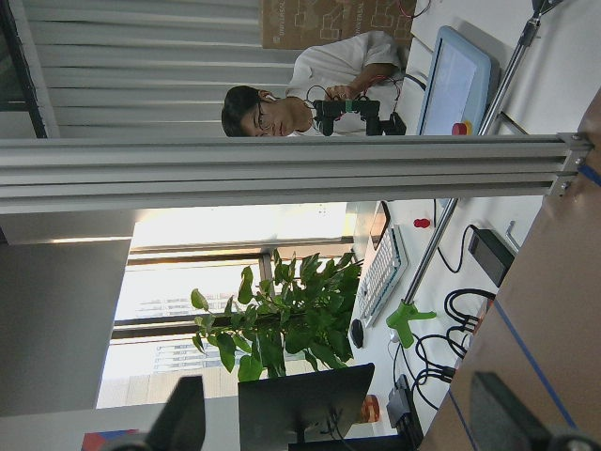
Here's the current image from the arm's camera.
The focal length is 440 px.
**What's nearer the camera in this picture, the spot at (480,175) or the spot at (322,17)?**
spot at (480,175)

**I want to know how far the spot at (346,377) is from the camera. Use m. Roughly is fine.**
1.0

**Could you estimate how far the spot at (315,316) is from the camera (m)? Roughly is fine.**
3.0

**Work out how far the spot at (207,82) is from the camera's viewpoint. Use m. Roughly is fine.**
3.2

